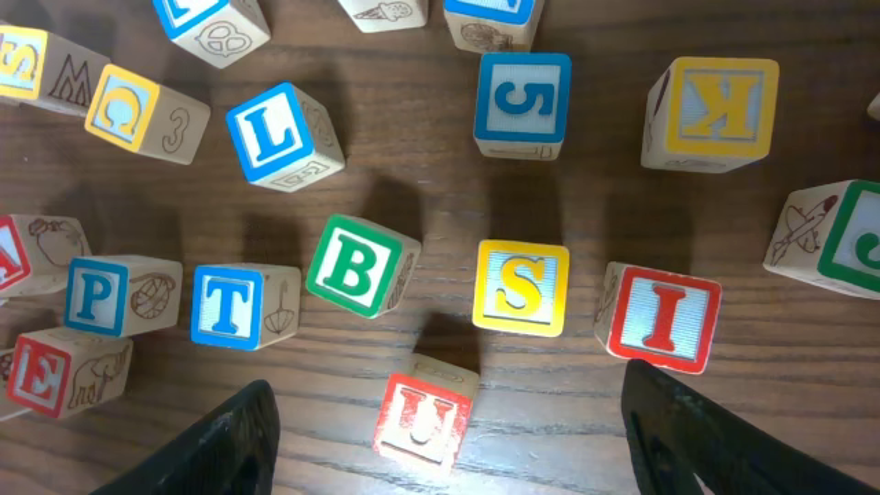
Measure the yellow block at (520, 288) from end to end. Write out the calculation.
True size ~ 3.0 cm
Opposite edges: (517, 332), (525, 243)
Size in pixels = sqrt((525 - 517)**2 + (332 - 243)**2) = 89 px
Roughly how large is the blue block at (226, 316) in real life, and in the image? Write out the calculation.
True size ~ 3.1 cm
Opposite edges: (225, 347), (230, 267)
Size in pixels = sqrt((230 - 225)**2 + (347 - 267)**2) = 80 px
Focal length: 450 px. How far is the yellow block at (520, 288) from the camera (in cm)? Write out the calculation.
Distance from the camera = focal length * true size / size in pixels = 450 * 3.0 / 89 = 15.2 cm
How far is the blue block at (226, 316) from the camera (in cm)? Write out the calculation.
Distance from the camera = focal length * true size / size in pixels = 450 * 3.1 / 80 = 17.4 cm
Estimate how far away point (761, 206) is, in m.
0.161
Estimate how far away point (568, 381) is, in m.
0.174
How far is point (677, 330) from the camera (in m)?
0.139
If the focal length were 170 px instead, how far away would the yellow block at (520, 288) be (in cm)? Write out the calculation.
Distance from the camera = focal length * true size / size in pixels = 170 * 3.0 / 89 = 5.7 cm
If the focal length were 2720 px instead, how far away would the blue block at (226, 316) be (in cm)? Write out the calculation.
Distance from the camera = focal length * true size / size in pixels = 2720 * 3.1 / 80 = 105.4 cm
